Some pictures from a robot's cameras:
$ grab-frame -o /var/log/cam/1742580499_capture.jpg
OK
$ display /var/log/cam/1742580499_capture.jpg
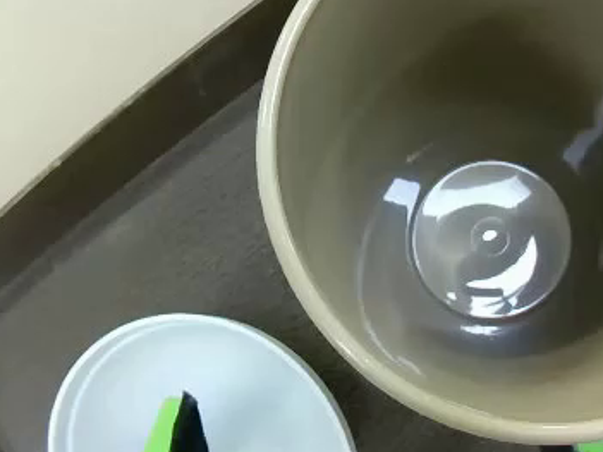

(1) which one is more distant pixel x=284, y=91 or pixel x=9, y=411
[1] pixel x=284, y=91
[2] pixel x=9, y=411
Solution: 2
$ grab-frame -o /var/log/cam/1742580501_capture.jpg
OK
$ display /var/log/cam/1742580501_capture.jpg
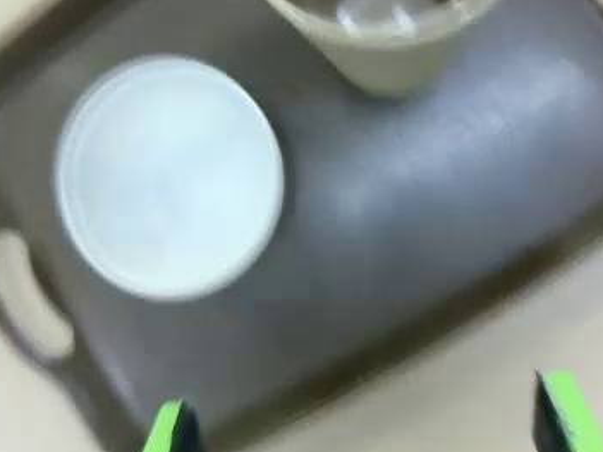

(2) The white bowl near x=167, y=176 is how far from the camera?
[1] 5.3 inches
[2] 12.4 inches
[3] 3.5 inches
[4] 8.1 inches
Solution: 2
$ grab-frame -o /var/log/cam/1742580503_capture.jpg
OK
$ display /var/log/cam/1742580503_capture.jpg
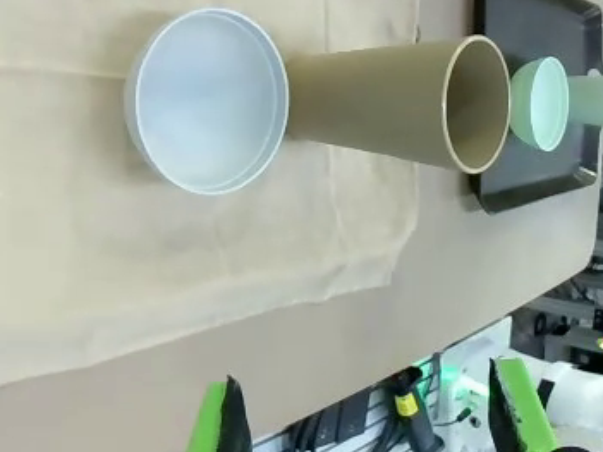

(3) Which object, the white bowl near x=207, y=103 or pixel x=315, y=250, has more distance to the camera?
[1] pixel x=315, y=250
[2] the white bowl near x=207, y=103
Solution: 1
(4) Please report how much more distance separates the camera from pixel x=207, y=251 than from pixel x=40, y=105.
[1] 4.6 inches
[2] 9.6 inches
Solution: 1
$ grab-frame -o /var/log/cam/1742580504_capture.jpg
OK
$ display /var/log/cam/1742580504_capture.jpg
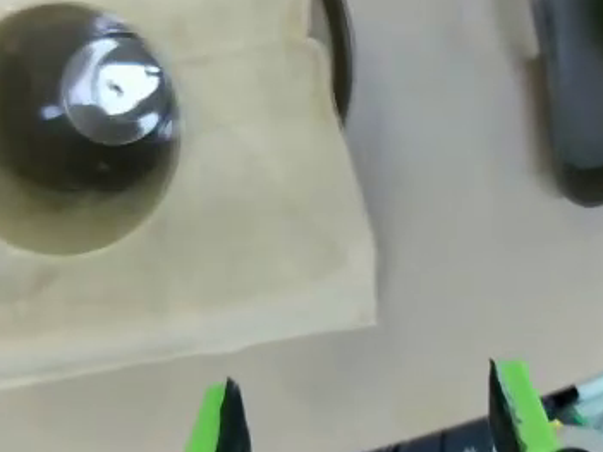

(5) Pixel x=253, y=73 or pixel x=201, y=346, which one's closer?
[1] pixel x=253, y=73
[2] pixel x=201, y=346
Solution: 1
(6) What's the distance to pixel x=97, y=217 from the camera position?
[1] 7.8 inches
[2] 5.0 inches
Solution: 1
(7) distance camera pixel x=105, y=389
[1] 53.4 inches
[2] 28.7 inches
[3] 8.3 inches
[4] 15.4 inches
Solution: 4
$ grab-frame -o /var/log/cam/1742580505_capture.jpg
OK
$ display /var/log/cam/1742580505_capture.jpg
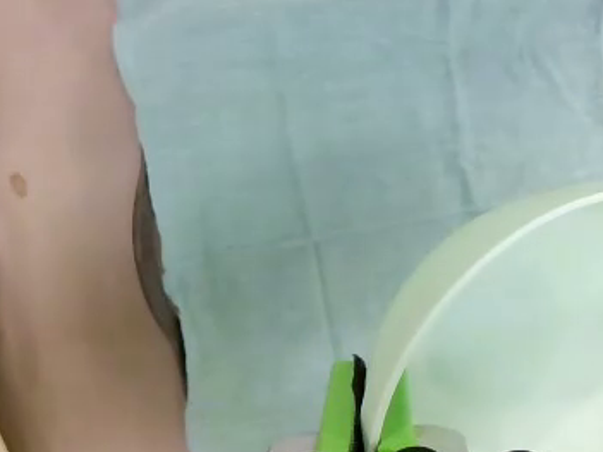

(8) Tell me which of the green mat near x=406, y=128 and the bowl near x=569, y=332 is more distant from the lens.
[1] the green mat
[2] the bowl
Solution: 1
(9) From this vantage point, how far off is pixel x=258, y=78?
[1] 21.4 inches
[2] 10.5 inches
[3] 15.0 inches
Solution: 3
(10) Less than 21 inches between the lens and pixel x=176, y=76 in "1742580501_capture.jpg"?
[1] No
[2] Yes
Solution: 2
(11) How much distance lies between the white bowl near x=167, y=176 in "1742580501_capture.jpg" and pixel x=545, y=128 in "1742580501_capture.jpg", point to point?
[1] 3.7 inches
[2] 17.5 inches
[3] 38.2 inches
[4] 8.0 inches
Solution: 4
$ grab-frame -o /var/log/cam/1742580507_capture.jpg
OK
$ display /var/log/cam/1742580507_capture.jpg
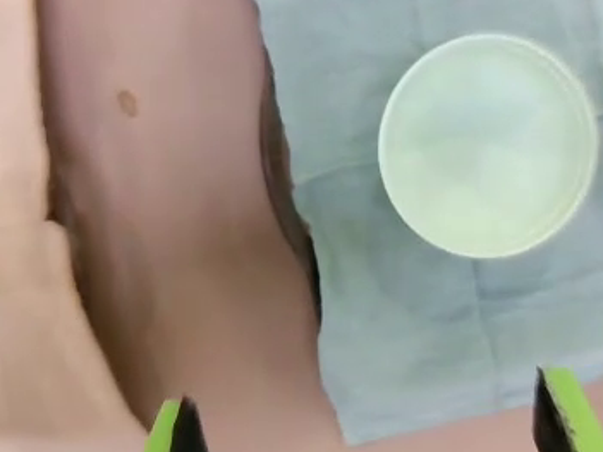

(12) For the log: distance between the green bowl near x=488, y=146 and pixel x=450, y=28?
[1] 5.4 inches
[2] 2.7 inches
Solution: 2
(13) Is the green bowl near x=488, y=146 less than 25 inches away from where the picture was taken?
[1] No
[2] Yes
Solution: 2
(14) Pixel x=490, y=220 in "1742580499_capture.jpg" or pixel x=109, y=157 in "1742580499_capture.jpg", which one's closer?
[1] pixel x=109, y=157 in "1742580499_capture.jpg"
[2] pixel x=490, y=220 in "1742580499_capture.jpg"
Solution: 2
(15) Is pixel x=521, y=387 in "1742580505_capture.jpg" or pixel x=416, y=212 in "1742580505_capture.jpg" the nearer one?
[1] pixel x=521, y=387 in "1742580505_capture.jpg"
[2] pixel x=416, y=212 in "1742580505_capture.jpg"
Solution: 1
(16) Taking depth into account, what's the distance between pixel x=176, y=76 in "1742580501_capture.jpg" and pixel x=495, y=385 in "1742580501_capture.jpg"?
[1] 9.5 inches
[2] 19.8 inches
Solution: 1
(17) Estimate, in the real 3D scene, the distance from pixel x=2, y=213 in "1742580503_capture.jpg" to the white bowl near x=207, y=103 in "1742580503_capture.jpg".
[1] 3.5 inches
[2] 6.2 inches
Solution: 2
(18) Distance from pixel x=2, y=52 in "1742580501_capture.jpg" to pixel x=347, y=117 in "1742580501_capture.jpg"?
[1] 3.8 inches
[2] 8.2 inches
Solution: 2
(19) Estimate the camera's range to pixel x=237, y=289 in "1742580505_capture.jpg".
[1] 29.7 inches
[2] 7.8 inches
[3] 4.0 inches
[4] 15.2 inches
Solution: 4
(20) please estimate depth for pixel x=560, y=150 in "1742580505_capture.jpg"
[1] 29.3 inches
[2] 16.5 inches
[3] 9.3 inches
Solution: 2
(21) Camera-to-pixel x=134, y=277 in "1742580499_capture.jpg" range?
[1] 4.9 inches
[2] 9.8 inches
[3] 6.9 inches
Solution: 2
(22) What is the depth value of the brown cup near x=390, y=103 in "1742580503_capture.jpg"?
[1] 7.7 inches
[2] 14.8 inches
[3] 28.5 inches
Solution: 2
